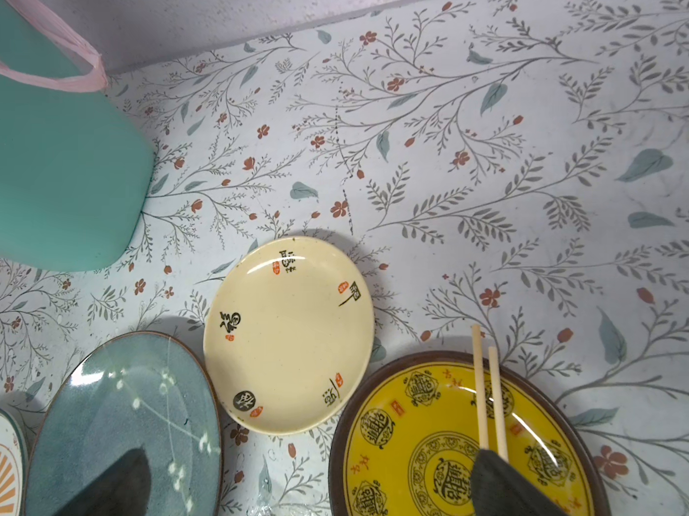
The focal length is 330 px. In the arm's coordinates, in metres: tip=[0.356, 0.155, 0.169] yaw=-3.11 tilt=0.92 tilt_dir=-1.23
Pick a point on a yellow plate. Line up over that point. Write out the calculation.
Yellow plate: at (381, 454)
Going straight down, the gripper lands at: (396, 449)
Offset right in the picture ≈ -0.011 m
Offset up in the picture ≈ -0.003 m
Picture right, in the arm's axes = (cos(yaw), sin(yaw)) = (cos(-3.11), sin(-3.11)) = (-1.000, -0.032)
Picture up, in the arm's axes = (-sin(yaw), cos(yaw)) = (0.032, -1.000)
Move = offset right × picture right + offset up × picture up = -0.011 × (-1.000, -0.032) + (-0.003) × (0.032, -1.000) = (0.011, 0.003) m
New position = tip + move = (0.356, 0.155) + (0.011, 0.003) = (0.367, 0.158) m
Distance to move = √(0.011² + 0.003²) = 0.011 m
Already lined up (within 0.02 m)? 0.011 < 0.02, so yes
